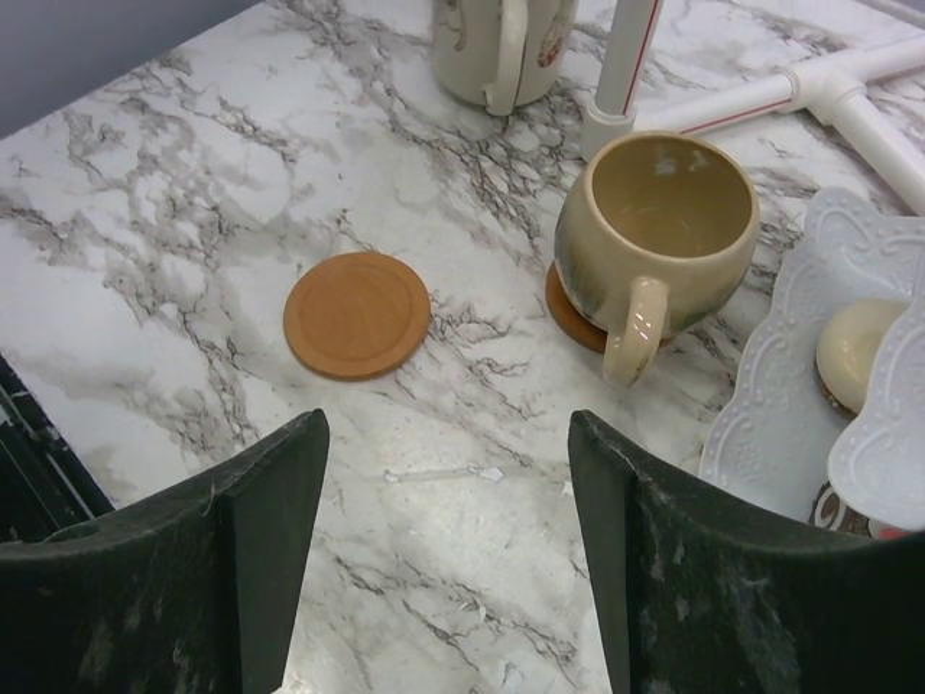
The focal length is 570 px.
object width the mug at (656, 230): 10.7cm
